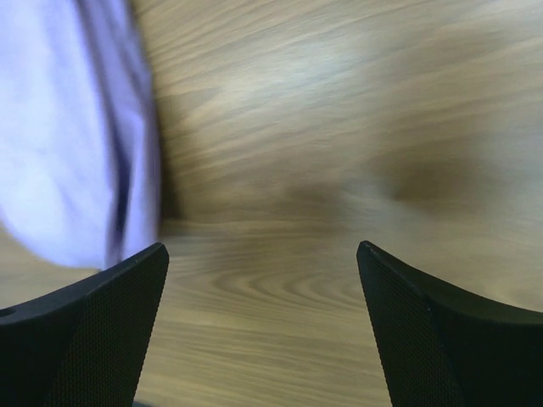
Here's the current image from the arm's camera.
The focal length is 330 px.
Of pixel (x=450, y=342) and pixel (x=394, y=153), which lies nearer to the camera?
pixel (x=450, y=342)
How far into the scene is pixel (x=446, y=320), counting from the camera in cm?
7.2
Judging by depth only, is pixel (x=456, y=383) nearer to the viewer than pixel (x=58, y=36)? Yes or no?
Yes.
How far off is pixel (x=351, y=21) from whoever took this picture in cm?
15.1
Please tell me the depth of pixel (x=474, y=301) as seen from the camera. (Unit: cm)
8.0
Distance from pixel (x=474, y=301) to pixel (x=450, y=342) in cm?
1.6
